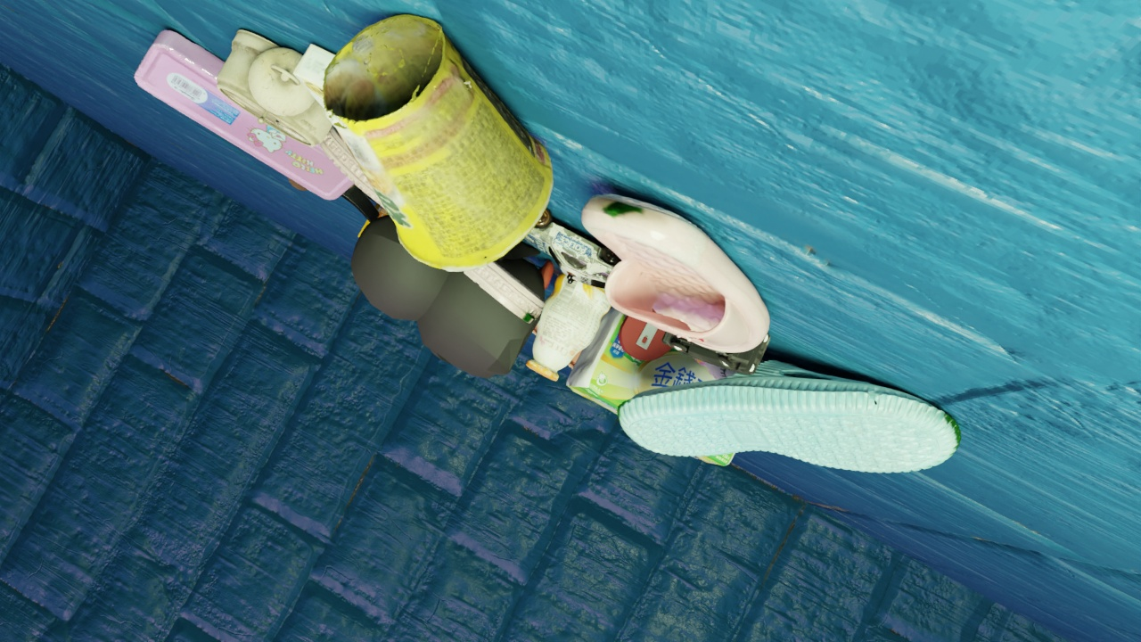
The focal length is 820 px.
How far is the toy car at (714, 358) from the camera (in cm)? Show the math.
Endpoints: (662, 339), (769, 342)
True size ~ 8.8 cm
Size in pixels = sqrt((769 - 662)**2 + (342 - 339)**2) = 107 px
Distance = focal length * true size / size in pixels = 820 * 8.8 / 107 = 67.4 cm
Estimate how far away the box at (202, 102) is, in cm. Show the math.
Endpoints: (143, 56), (352, 184)
True size ~ 24.1 cm
Size in pixels = sqrt((352 - 143)**2 + (184 - 56)**2) = 245 px
Distance = focal length * true size / size in pixels = 820 * 24.1 / 245 = 80.7 cm
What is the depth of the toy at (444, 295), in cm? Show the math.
Endpoints: (352, 256), (541, 299)
True size ~ 18.8 cm
Size in pixels = sqrt((541 - 352)**2 + (299 - 256)**2) = 194 px
Distance = focal length * true size / size in pixels = 820 * 18.8 / 194 = 79.5 cm
